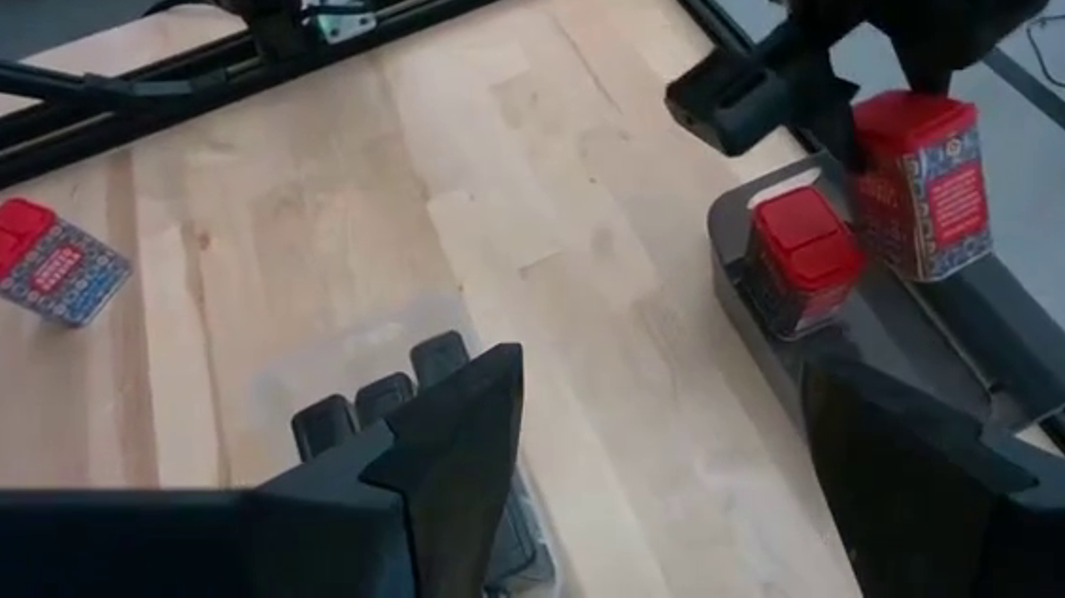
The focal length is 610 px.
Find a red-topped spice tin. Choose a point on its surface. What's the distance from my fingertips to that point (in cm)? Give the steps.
Where the fingertips would meet: pixel (665, 364), depth ≈ 10.9 cm
Red-topped spice tin: pixel (803, 257), depth ≈ 35.9 cm
Forward = object depth - fingertip depth = 35.9 - 10.9 = 25.0 cm
Right of the fingertips ≈ 10.5 cm
Down from the fingertips ≈ -2.0 cm
Total distance = sqrt(forward^2 + right^2 + down^2) = sqrt(25.0^2 + 10.5^2 + (-2.0)^2) = 27.2 cm
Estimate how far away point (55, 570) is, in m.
0.04
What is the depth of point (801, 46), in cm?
25.7
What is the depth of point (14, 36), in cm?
204.9
